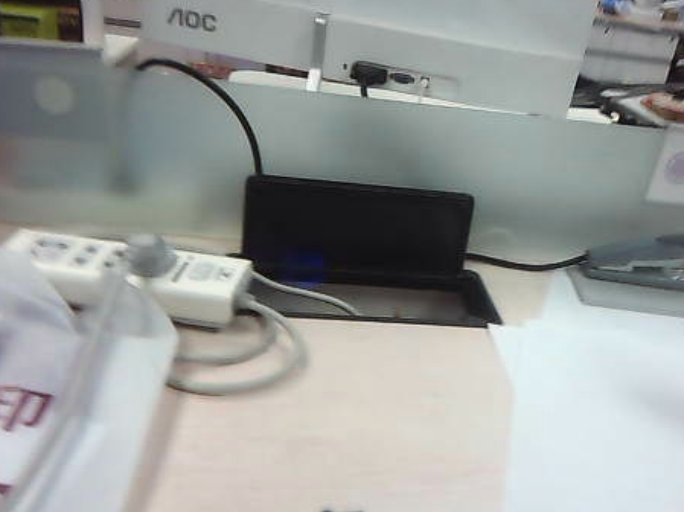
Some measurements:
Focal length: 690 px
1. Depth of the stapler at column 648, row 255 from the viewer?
Depth: 72.3 cm.
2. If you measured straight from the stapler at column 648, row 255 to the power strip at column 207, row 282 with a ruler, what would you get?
They're about 46.6 cm apart.
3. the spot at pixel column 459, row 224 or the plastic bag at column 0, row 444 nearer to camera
Closer: the plastic bag at column 0, row 444
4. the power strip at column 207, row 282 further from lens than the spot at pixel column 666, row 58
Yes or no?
no
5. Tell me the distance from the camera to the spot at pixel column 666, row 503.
Depth: 44.6 cm.
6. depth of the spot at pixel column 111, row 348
48.2 cm.
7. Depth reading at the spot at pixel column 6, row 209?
I'd say 71.3 cm.
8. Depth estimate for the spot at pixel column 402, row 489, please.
43.8 cm from the camera.
